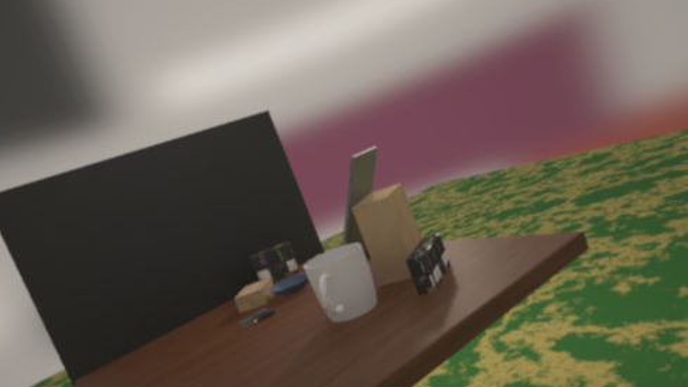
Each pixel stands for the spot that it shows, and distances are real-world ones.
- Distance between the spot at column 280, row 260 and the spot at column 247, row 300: 0.208 meters
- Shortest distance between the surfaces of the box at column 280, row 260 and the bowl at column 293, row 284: 0.127 meters
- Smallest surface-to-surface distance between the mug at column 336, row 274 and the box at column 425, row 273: 0.064 meters
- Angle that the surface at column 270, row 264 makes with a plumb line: 0°
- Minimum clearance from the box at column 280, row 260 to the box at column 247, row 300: 0.112 meters
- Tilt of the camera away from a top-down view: 85°
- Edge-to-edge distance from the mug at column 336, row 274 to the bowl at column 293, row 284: 0.202 meters
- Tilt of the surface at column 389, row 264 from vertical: 0°
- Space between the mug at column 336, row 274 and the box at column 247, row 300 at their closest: 0.259 meters
